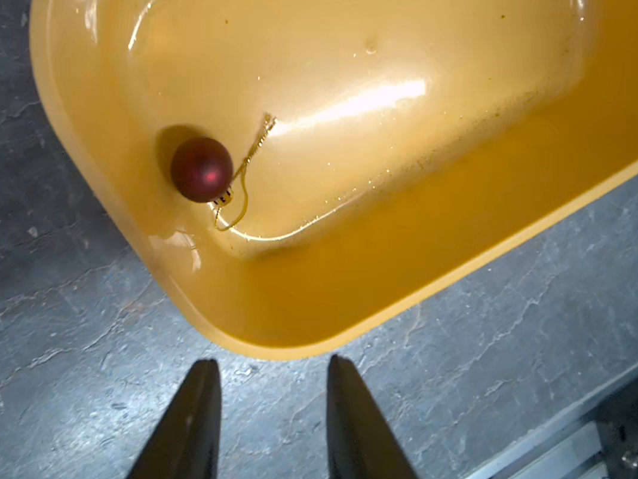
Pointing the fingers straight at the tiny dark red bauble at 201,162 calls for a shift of twenty-eight millimetres left and twenty-two millimetres up.
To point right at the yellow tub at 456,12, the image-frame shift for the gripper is up.
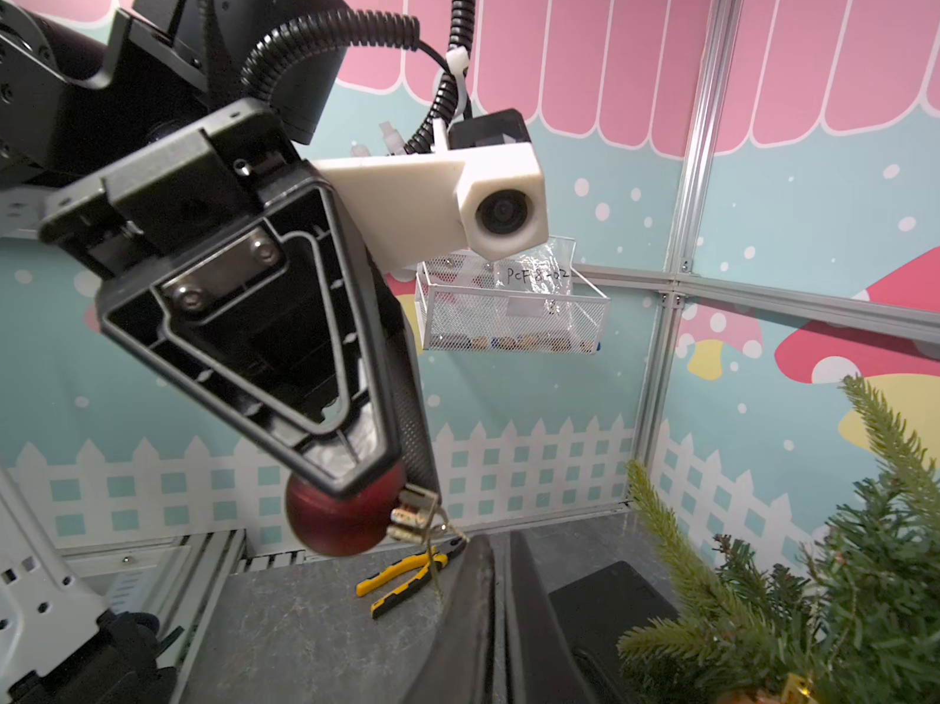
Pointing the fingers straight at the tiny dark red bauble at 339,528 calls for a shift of thirty-eight millimetres left and twelve millimetres up.
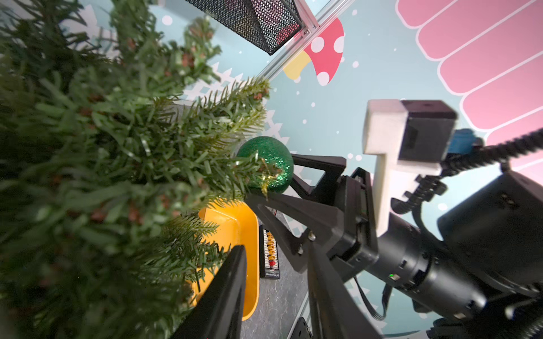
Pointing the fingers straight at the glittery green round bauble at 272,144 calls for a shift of zero millimetres left and thirty millimetres up.
